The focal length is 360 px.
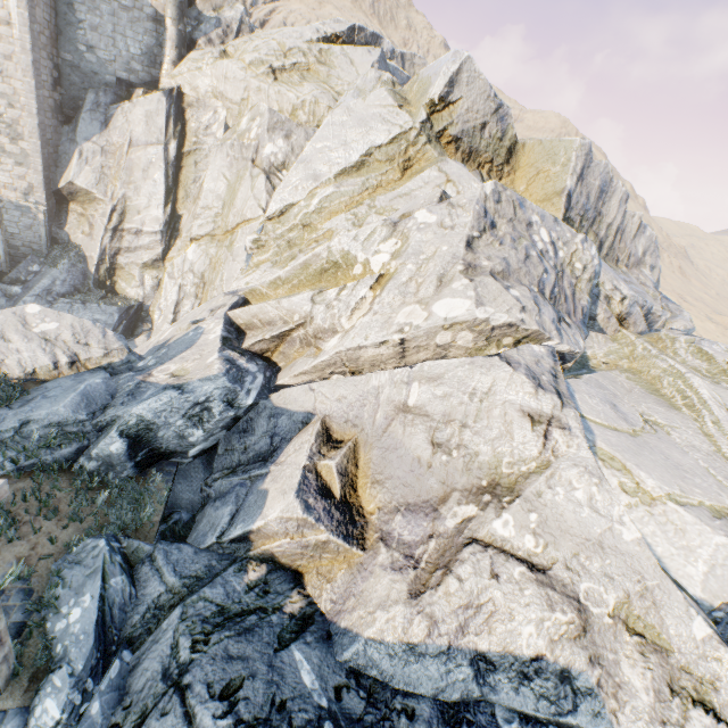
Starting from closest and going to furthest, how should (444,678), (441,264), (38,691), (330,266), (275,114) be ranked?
(444,678)
(38,691)
(441,264)
(330,266)
(275,114)

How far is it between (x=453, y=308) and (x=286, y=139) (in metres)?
15.9

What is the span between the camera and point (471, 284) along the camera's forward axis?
7.52 metres

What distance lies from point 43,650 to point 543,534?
6.83 m

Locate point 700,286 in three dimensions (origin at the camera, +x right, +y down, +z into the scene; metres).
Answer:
(46.03, -10.67, 49.84)

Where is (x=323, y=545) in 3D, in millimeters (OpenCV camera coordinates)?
(-600, 2697, 5410)

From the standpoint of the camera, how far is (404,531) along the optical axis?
212 inches

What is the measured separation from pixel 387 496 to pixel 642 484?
4700 mm

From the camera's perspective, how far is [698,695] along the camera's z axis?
360 cm

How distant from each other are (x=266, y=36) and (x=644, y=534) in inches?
1205

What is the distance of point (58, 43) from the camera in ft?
71.9

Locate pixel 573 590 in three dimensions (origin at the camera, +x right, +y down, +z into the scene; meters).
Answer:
(2.43, 2.62, 4.21)

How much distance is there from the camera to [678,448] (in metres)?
7.82

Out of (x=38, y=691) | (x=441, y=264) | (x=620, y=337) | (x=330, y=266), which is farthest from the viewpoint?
(x=620, y=337)

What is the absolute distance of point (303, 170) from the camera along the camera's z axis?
16125mm

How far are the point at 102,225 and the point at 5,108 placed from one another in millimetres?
7420

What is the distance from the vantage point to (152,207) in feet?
73.2

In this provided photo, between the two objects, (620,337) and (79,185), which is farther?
(79,185)

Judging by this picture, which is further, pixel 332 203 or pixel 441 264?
pixel 332 203

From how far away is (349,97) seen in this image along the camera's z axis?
17031 mm

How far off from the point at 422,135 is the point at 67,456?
16.2 m

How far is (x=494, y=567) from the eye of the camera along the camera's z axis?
4.39 meters
